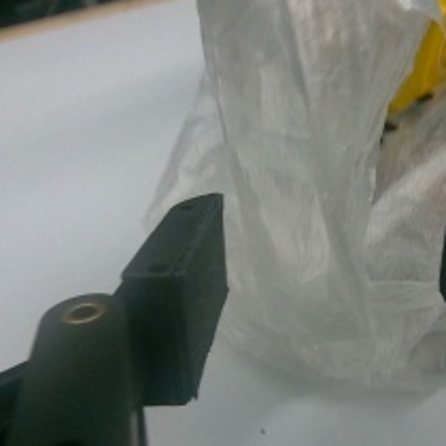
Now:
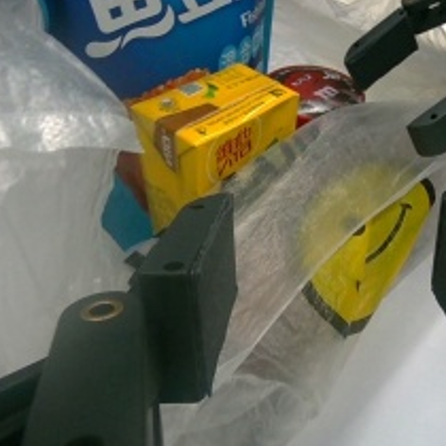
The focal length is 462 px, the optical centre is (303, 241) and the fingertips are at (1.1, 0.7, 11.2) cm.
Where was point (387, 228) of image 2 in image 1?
out of view
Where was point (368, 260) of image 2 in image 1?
out of view
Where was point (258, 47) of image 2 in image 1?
out of view
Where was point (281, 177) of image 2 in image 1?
out of view
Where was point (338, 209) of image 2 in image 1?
out of view
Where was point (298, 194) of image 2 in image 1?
out of view
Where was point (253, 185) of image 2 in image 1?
out of view
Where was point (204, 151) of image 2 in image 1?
[444, 26]
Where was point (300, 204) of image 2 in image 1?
out of view
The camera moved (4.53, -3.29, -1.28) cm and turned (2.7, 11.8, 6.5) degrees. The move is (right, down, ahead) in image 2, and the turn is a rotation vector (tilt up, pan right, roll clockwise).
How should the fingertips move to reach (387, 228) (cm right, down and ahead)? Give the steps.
Match in image 1: out of view, so can't triangulate
Estimated depth ≈ 22.4 cm
Right of the camera = (x − centre x) × depth ÷ focal length = (387 − 303) × 22.4 ÷ 462 = 4.1 cm
Down from the camera = (y − centre y) × depth ÷ focal length = (228 − 241) × 22.4 ÷ 462 = -0.6 cm
Offset = (right, down, depth) − fingertips = (4.1, -0.6, 22.4) − (1.1, 0.7, 11.2) = (3.0, -1.3, 11.2) cm
Is that point where the fingertips would close? no
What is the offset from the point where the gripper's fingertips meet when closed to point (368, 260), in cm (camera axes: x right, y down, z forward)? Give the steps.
Match in image 1: out of view, so can't triangulate
Estimated depth ≈ 21.0 cm
Right of the camera = (x − centre x) × depth ÷ focal length = (368 − 303) × 21.0 ÷ 462 = 3.0 cm
Down from the camera = (y − centre y) × depth ÷ focal length = (260 − 241) × 21.0 ÷ 462 = 0.9 cm
Offset = (right, down, depth) − fingertips = (3.0, 0.9, 21.0) − (1.1, 0.7, 11.2) = (1.9, 0.2, 9.8) cm
Is that point where the fingertips would close? no
